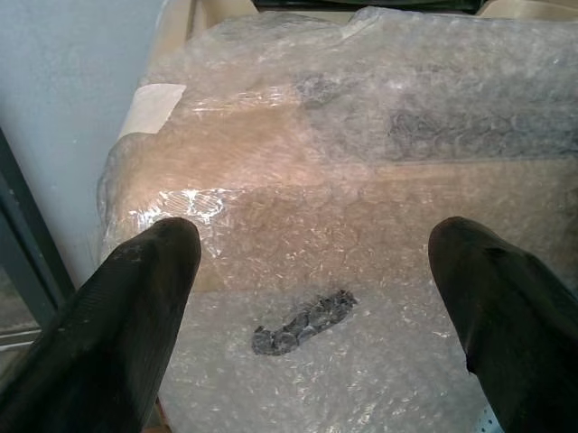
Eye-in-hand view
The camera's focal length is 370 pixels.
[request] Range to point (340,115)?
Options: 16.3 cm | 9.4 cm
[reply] 16.3 cm
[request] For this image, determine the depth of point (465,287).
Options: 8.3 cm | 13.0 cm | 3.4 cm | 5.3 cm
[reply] 8.3 cm
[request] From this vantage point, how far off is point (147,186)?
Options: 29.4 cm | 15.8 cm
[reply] 15.8 cm
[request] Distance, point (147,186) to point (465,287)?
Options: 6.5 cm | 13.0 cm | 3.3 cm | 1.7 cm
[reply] 13.0 cm
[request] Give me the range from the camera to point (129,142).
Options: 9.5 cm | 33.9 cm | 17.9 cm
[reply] 17.9 cm
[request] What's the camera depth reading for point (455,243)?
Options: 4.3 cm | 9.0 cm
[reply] 9.0 cm
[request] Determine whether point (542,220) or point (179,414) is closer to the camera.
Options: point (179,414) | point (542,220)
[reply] point (542,220)
